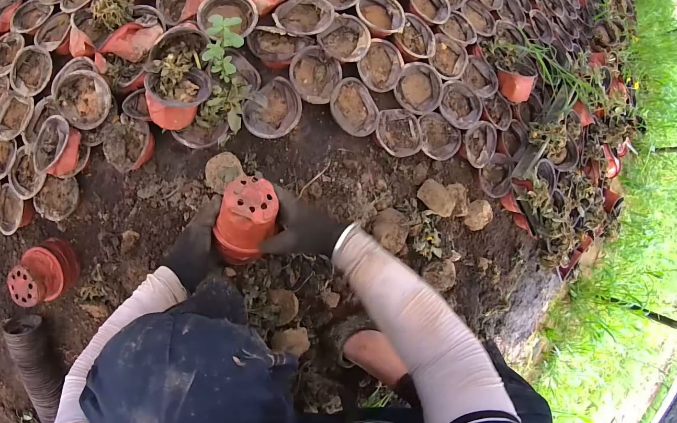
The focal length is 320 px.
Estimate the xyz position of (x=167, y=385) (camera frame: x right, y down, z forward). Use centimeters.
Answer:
(-9.5, 9.9, 14.5)

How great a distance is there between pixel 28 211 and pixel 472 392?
74.7 centimetres

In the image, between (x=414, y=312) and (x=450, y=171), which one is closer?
(x=414, y=312)

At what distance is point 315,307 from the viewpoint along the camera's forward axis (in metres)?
0.607

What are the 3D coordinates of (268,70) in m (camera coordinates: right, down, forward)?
(-0.120, -0.260, 0.540)

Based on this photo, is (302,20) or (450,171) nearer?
(302,20)

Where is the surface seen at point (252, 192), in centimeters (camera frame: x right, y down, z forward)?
(-11.0, -2.5, 40.7)

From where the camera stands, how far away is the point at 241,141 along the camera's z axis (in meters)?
0.536

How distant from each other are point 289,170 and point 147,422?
489 millimetres

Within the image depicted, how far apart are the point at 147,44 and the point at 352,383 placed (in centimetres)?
76.4

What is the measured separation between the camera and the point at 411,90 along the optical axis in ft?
1.970

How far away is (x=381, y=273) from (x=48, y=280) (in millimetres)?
510

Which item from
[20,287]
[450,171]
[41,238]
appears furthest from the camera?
[450,171]

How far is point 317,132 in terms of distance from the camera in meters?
0.587

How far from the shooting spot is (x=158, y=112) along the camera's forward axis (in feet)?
1.322

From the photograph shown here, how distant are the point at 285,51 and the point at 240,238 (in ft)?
1.084

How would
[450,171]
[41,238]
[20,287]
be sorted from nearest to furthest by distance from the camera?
[20,287], [41,238], [450,171]

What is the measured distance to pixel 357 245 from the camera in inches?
15.56

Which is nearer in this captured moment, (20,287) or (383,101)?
(20,287)

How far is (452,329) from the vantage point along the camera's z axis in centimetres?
32.3

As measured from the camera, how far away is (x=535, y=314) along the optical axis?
0.877 meters

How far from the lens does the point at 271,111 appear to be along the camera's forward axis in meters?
0.517

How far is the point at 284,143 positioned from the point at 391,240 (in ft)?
0.845
